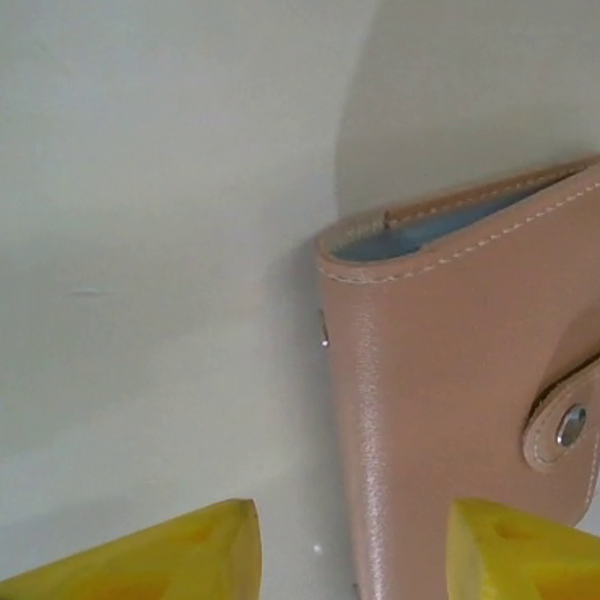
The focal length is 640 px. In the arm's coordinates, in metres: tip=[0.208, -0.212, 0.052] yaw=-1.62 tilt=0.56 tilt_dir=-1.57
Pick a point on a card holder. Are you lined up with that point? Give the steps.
Card holder: pixel (472, 376)
Spot straight below the gripper: (251, 412)
Error right in the image ≈ 0.036 m
Error up in the image ≈ 0.007 m
Image right, in the arm's axes = (cos(yaw), sin(yaw)) = (cos(-1.62), sin(-1.62)) = (-0.049, -0.999)
Image up, in the arm's axes = (-sin(yaw), cos(yaw)) = (0.999, -0.049)
Move = error right * image right + error up * image up = 0.036 * (-0.049, -0.999) + 0.007 * (0.999, -0.049) = (0.005, -0.036) m
Goal = tip + move = (0.208, -0.212) + (0.005, -0.036) = (0.213, -0.248) m
Distance to move = sqrt(0.005^2 + (-0.036)^2) = 0.036 m
Lined up (within 0.02 m)? 0.036 >= 0.02, so no
